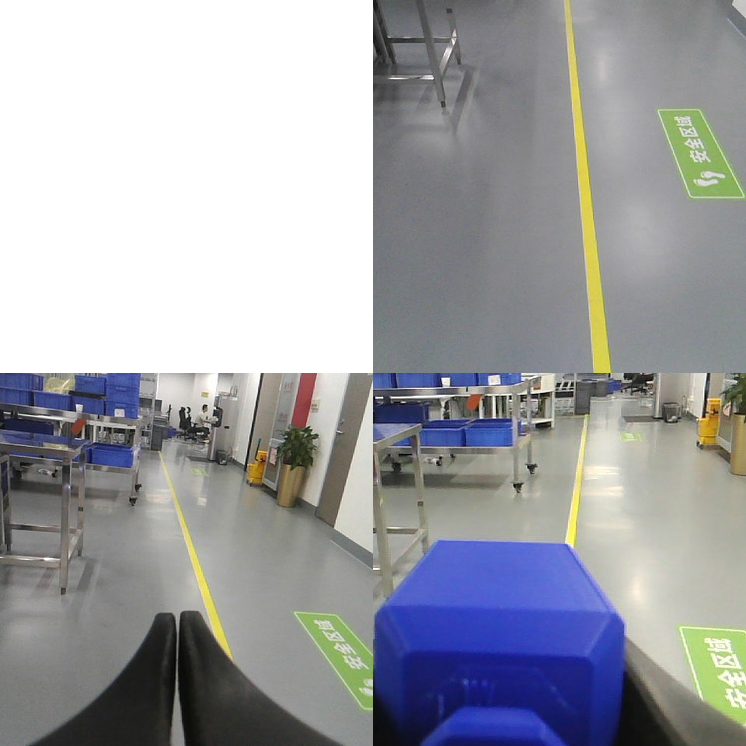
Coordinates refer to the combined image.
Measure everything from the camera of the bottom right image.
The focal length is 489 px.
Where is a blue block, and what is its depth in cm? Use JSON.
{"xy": [496, 590], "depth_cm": 9.8}
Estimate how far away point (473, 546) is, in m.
0.131
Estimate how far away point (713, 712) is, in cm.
8.3
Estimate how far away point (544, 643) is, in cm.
8.0
